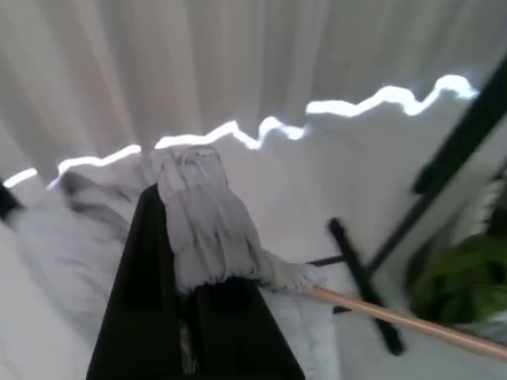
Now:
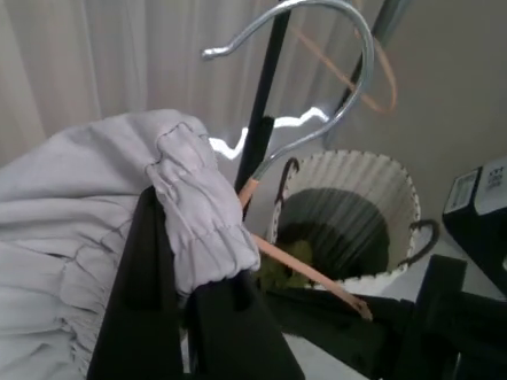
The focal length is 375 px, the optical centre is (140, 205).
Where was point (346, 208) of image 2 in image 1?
out of view
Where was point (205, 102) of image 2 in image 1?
[398, 35]
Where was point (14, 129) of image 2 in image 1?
[163, 55]
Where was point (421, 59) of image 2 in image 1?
out of view
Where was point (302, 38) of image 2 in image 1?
out of view
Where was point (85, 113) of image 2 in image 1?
[243, 41]
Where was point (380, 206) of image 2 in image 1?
out of view
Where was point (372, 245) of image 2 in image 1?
out of view
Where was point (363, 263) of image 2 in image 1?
out of view
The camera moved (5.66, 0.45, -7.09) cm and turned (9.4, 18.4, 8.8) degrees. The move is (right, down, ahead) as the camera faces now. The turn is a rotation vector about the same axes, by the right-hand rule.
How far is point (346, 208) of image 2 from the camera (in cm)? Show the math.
Match in image 1: out of view, so can't triangulate
Depth ~ 119.5 cm
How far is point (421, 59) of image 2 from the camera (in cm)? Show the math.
Match in image 1: out of view, so can't triangulate
Depth ~ 130.0 cm
